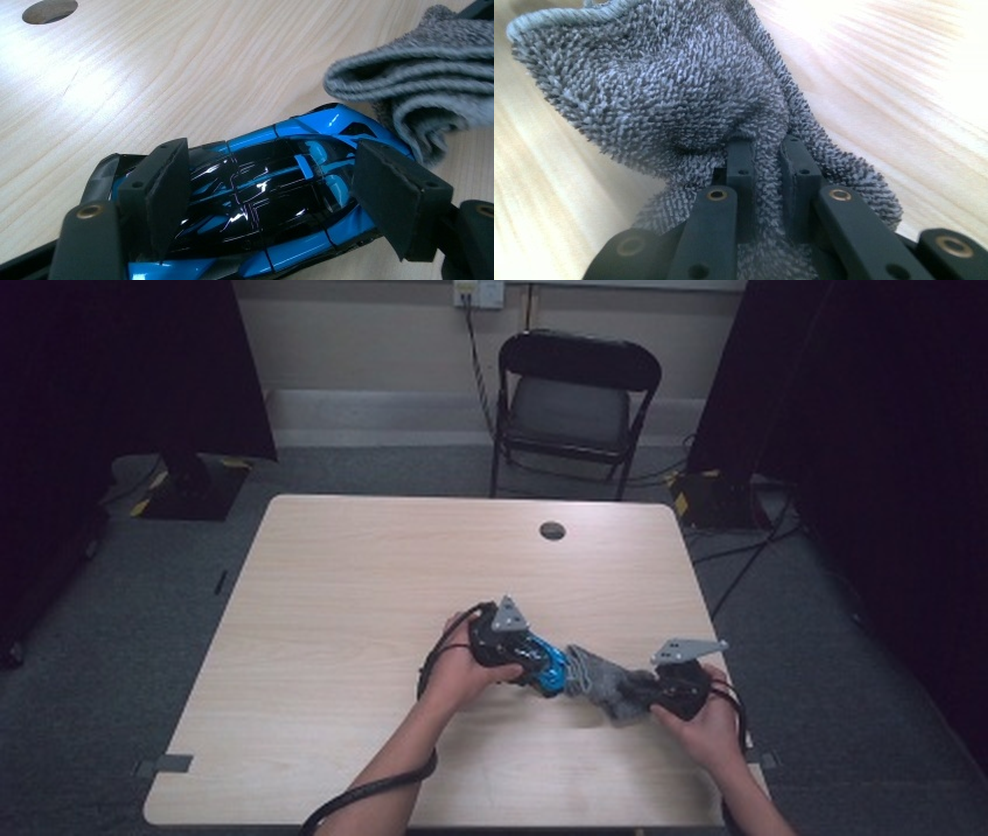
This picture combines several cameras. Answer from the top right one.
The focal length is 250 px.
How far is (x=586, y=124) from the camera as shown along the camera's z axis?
79 mm

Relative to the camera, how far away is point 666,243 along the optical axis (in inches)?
2.33

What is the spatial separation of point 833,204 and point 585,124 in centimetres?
7.7

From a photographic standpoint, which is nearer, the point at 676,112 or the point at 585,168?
the point at 676,112

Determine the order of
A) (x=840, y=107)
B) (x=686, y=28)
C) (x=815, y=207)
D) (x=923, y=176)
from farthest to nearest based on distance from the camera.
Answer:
(x=840, y=107)
(x=923, y=176)
(x=686, y=28)
(x=815, y=207)

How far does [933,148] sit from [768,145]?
0.280 feet

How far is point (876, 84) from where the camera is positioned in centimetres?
13.9

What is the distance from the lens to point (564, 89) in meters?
0.08

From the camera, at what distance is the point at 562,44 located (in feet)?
0.26

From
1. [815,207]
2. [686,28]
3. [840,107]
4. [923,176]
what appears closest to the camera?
[815,207]

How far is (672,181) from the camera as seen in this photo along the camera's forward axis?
0.09m

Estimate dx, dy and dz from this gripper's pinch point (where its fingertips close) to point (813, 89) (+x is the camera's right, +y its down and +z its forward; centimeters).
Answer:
(3.2, -3.5, 2.9)

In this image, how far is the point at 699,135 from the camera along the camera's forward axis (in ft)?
0.30

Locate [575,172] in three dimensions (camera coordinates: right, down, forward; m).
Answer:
(-0.085, 0.017, 0.131)

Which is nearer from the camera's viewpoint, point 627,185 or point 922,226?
point 922,226

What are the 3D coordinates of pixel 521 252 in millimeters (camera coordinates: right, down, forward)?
(-99, 51, 114)

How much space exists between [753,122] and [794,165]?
0.99 inches

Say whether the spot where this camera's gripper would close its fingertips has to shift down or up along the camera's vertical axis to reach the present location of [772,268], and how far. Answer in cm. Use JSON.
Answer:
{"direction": "down", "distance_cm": 3.4}

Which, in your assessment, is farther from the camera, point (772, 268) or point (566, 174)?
point (566, 174)

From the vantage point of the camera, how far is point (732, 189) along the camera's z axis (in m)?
0.07

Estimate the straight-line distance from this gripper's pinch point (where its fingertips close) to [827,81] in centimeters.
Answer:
6.4

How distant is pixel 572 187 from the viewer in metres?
0.13

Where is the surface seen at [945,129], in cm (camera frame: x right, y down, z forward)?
(10.0, -0.5, 12.3)

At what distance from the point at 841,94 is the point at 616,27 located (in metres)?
0.11

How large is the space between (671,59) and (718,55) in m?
0.02

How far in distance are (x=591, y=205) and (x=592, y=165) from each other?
0.02 m

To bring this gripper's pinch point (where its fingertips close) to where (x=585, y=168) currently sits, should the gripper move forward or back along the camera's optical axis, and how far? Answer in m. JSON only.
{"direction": "forward", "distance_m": 0.019}
